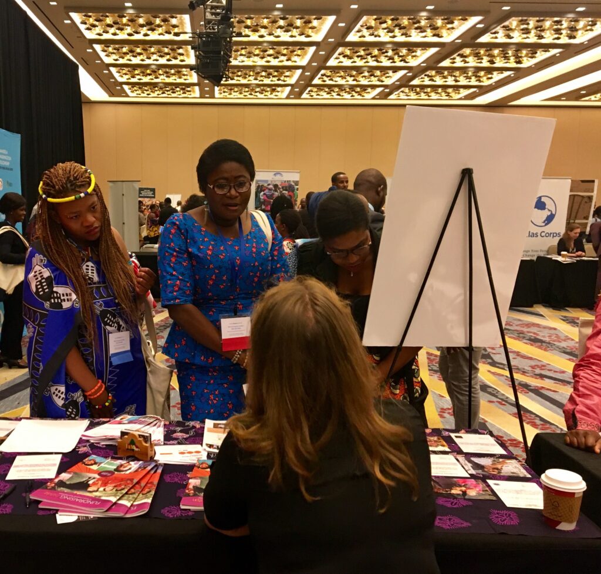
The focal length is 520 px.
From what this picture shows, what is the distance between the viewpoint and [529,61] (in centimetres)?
971

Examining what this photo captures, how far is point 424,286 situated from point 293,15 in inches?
285

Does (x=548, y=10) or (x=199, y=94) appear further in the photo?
(x=199, y=94)

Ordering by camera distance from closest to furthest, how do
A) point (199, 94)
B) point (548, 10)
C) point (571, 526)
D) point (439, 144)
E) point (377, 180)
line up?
point (571, 526)
point (439, 144)
point (377, 180)
point (548, 10)
point (199, 94)

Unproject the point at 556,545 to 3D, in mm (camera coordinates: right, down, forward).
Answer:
(538, 544, 1099)

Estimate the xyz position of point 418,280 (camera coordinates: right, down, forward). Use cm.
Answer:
(34, -2, 148)

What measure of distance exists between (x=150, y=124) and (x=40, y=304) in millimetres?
12965

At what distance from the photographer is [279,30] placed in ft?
27.4

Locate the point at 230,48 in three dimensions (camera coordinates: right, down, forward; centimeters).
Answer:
(-84, -285, 623)

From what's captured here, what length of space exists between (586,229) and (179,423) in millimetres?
11989

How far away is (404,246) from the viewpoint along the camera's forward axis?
144 centimetres

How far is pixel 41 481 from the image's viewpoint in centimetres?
127

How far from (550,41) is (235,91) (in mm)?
6702

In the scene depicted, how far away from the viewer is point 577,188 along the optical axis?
12.1 meters

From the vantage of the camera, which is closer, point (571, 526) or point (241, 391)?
point (571, 526)

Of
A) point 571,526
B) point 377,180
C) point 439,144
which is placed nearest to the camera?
point 571,526

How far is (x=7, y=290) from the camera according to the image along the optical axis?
14.2 ft

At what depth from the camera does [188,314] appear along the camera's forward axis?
64.3 inches

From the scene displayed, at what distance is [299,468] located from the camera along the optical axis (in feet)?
2.70

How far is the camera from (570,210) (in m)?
11.7

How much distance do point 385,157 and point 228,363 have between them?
12.9 m

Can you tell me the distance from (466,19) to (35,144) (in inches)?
264

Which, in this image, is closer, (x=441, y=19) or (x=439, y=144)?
(x=439, y=144)
